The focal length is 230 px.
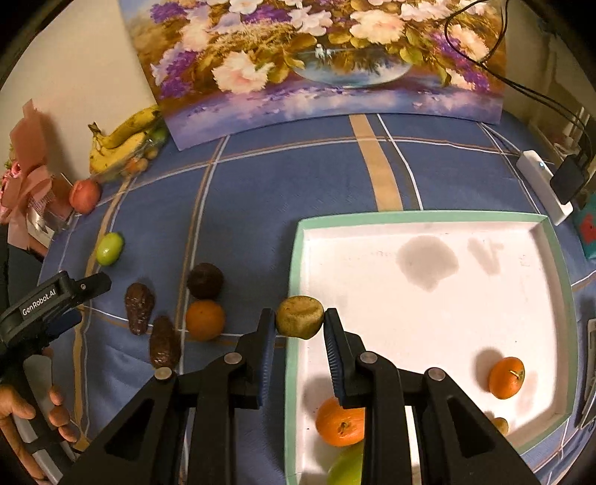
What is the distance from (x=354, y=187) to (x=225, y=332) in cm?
18.6

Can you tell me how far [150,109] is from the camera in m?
0.27

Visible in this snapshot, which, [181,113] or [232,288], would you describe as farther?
[181,113]

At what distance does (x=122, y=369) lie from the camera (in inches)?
7.17

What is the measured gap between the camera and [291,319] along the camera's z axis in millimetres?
108

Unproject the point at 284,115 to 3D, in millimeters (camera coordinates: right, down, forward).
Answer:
(-19, -210, 295)

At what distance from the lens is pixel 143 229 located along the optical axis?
0.26 m

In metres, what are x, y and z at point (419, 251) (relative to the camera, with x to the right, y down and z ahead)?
(0.109, -0.004, 0.182)

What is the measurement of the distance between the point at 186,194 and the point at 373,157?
0.24 m

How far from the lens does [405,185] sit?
20.8 centimetres

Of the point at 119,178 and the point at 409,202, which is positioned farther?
the point at 119,178

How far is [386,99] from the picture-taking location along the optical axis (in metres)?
0.26

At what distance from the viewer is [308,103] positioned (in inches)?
10.95

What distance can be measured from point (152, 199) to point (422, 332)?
0.38 metres

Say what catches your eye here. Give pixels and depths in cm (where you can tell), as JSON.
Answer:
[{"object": "flower painting", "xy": [321, 60], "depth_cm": 22.3}, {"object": "white tray", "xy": [295, 262], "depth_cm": 17.2}, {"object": "green fruit", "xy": [347, 467]}, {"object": "white power strip", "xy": [544, 183]}, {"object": "orange", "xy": [205, 319], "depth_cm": 16.9}, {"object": "brownish-yellow round fruit", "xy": [298, 318], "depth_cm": 10.8}]

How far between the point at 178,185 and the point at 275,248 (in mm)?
193

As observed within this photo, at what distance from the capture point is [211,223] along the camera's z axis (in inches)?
9.39

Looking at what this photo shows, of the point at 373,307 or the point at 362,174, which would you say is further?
the point at 362,174
